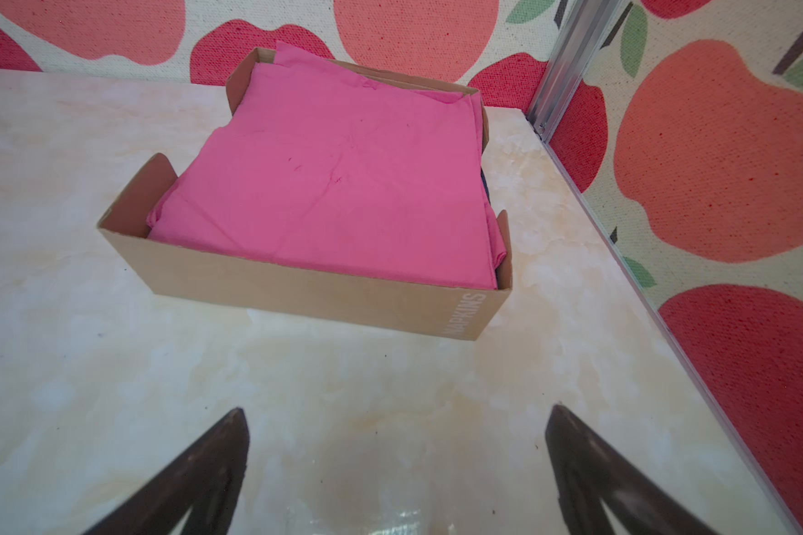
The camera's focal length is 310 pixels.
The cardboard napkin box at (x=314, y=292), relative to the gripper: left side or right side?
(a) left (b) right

(a) left

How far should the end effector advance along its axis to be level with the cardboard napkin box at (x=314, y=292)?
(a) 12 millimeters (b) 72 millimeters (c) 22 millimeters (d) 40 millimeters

(b) 72 millimeters

